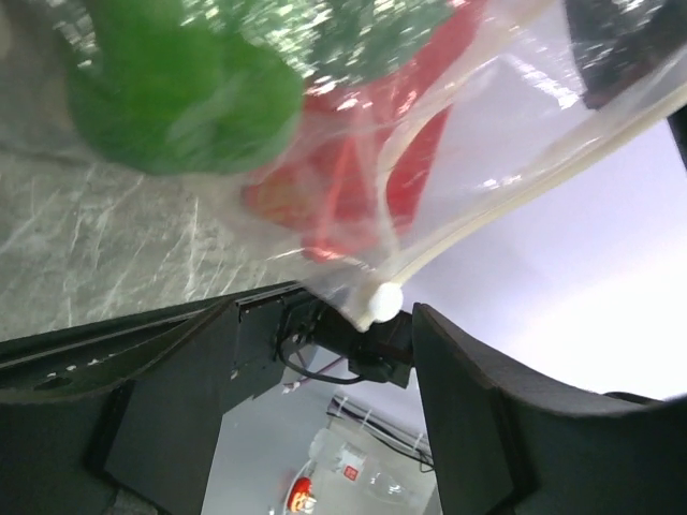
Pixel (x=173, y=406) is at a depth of 9.4 cm.
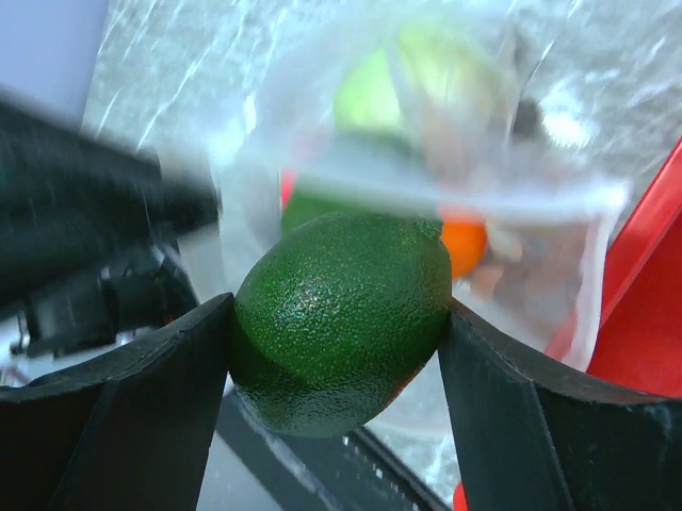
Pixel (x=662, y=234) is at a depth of 17.6 cm.
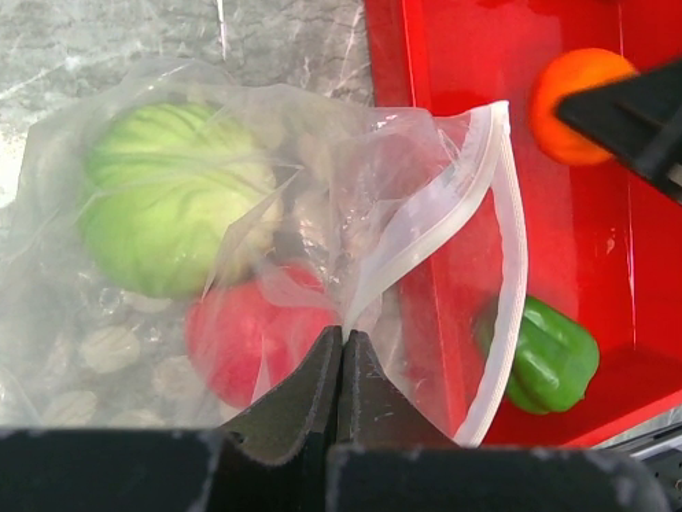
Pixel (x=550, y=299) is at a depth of 45.1 cm.
